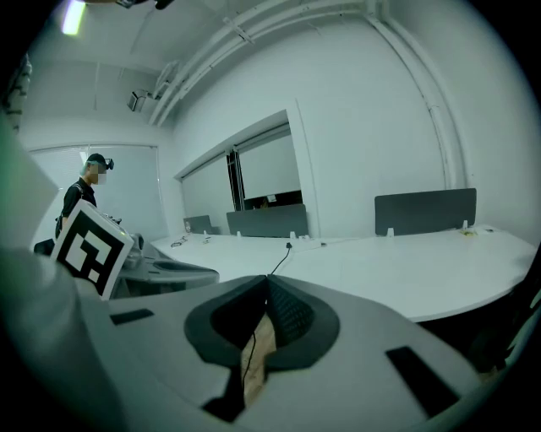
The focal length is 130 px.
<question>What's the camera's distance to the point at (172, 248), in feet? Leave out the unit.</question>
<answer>3.6</answer>
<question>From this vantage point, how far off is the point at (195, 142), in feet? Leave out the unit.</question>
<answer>4.8</answer>
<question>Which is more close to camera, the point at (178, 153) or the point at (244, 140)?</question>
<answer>point at (244, 140)</answer>
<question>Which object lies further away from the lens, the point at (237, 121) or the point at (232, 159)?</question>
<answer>point at (232, 159)</answer>
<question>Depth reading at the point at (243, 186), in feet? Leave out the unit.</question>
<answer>4.6</answer>
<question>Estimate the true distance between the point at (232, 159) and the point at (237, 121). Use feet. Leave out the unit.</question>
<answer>1.5</answer>
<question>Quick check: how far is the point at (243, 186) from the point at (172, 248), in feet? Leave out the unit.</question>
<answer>3.3</answer>
